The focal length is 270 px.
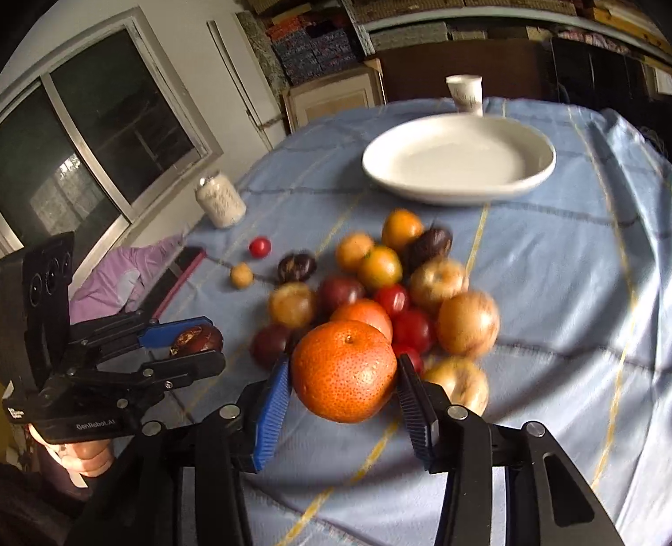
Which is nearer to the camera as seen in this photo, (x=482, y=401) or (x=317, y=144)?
(x=482, y=401)

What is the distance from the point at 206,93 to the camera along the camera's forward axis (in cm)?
113.2

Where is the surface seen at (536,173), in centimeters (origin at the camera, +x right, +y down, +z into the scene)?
(22.9, -12.1, 23.9)

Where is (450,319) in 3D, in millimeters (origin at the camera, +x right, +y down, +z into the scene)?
(69, 27, 153)

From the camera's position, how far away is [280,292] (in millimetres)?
229

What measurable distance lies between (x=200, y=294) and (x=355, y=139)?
0.413 m

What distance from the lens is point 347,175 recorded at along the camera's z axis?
1.330 ft

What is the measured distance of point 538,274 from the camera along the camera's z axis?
0.596 ft

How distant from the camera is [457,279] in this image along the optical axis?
18.0 cm

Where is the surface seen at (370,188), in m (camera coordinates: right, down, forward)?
(0.045, -0.113, 0.351)

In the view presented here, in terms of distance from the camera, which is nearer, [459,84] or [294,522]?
[294,522]

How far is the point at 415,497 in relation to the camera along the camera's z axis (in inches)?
4.12

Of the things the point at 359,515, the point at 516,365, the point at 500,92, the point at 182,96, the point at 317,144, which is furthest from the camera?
the point at 182,96

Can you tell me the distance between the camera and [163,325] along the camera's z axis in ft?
0.568

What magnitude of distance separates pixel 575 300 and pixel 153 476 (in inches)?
10.25

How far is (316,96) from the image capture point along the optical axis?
53.00 inches

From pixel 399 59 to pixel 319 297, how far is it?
140.1 cm

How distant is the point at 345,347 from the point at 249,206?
1.385 ft

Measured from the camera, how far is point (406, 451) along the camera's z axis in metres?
0.133

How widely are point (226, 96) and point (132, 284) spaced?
3.756 feet

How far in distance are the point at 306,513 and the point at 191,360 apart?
0.114 meters

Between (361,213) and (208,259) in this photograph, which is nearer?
(361,213)

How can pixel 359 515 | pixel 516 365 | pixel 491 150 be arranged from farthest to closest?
1. pixel 491 150
2. pixel 516 365
3. pixel 359 515
